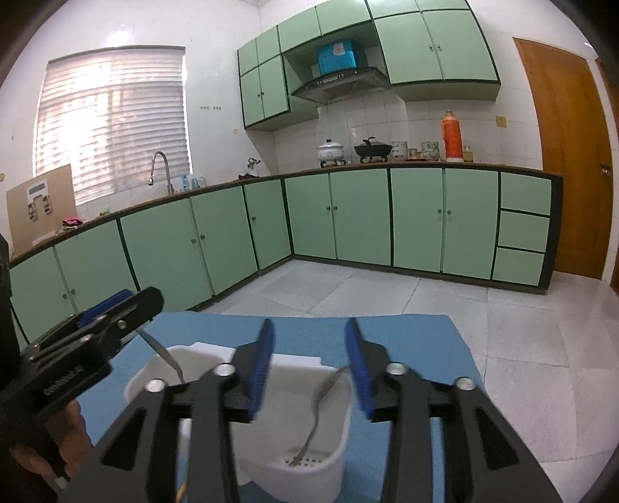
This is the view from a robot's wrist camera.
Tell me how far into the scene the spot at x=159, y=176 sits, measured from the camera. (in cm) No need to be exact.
Somewhere near 152 centimetres.
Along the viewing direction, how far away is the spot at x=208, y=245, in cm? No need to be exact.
Somewhere near 147 centimetres.
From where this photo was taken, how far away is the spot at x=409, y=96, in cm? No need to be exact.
Somewhere near 141 centimetres.
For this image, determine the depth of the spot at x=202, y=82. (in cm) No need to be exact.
Close to 162 centimetres.
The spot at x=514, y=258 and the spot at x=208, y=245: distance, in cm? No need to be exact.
About 198 centimetres.
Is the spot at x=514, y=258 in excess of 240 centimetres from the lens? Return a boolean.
false
